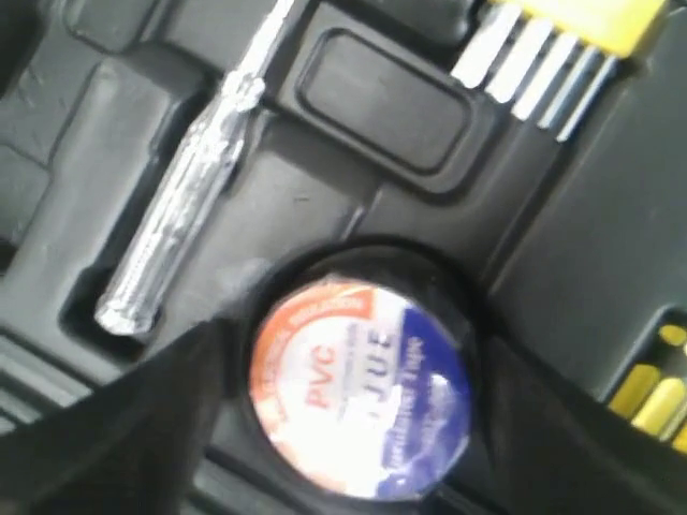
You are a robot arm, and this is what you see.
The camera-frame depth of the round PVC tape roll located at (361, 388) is 0.108 m.
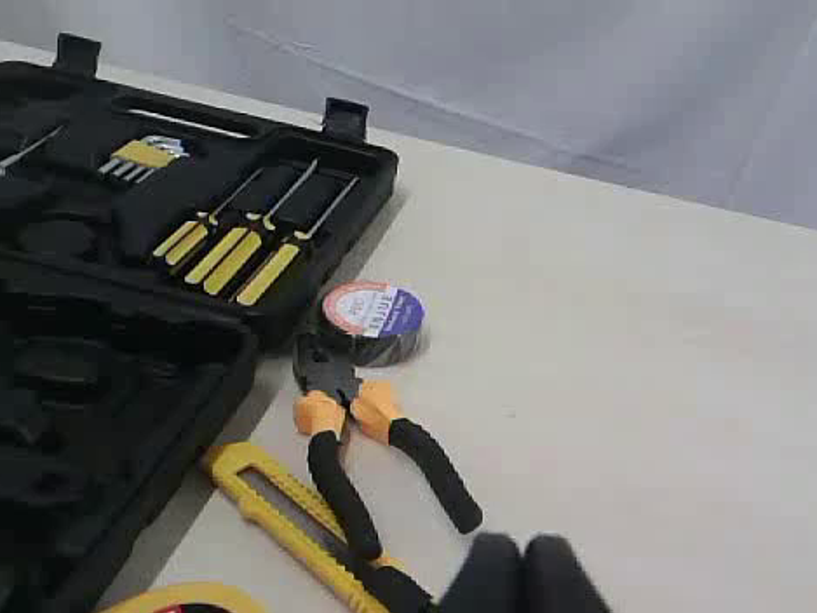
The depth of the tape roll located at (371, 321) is 0.427 m.
